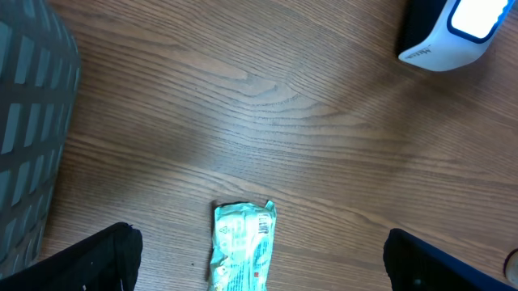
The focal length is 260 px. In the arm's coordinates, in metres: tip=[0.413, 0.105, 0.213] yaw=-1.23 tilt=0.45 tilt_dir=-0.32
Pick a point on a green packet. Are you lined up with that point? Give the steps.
Green packet: pixel (244, 234)
Spot straight below the gripper: (204, 155)
Error right in the image ≈ 0.042 m
Error up in the image ≈ -0.089 m
Image right, in the arm's axes = (cos(yaw), sin(yaw)) = (cos(-1.23), sin(-1.23)) = (0.334, -0.942)
Image up, in the arm's axes = (-sin(yaw), cos(yaw)) = (0.942, 0.334)
Move = error right · image right + error up · image up = 0.042 · (0.334, -0.942) + (-0.089) · (0.942, 0.334) = (-0.070, -0.069) m
Target = tip + move = (0.413, 0.105) + (-0.070, -0.069) = (0.343, 0.036) m
Length of the move = √((-0.070)² + (-0.069)²) = 0.098 m
Lined up (within 0.02 m)? 0.098 ≥ 0.02, so no
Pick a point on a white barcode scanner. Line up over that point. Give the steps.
White barcode scanner: pixel (450, 27)
Spot straight below the gripper: (204, 155)
Error right in the image ≈ 0.272 m
Error up in the image ≈ 0.152 m
Image right, in the arm's axes = (cos(yaw), sin(yaw)) = (cos(-1.23), sin(-1.23)) = (0.334, -0.942)
Image up, in the arm's axes = (-sin(yaw), cos(yaw)) = (0.942, 0.334)
Move = error right · image right + error up · image up = 0.272 · (0.334, -0.942) + 0.152 · (0.942, 0.334) = (0.234, -0.205) m
Target = tip + move = (0.413, 0.105) + (0.234, -0.205) = (0.647, -0.100) m
Length of the move = √(0.234² + (-0.205)²) = 0.311 m
Lined up to begin with (within 0.02 m)? 0.311 ≥ 0.02, so no
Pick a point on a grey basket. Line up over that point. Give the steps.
Grey basket: pixel (40, 63)
Spot straight below the gripper: (204, 155)
Error right in the image ≈ -0.106 m
Error up in the image ≈ 0.075 m
Image right, in the arm's axes = (cos(yaw), sin(yaw)) = (cos(-1.23), sin(-1.23)) = (0.334, -0.942)
Image up, in the arm's axes = (-sin(yaw), cos(yaw)) = (0.942, 0.334)
Move = error right · image right + error up · image up = -0.106 · (0.334, -0.942) + 0.075 · (0.942, 0.334) = (0.035, 0.125) m
Target = tip + move = (0.413, 0.105) + (0.035, 0.125) = (0.448, 0.230) m
Length of the move = √(0.035² + 0.125²) = 0.130 m
Lined up to begin with (within 0.02 m)? 0.130 ≥ 0.02, so no
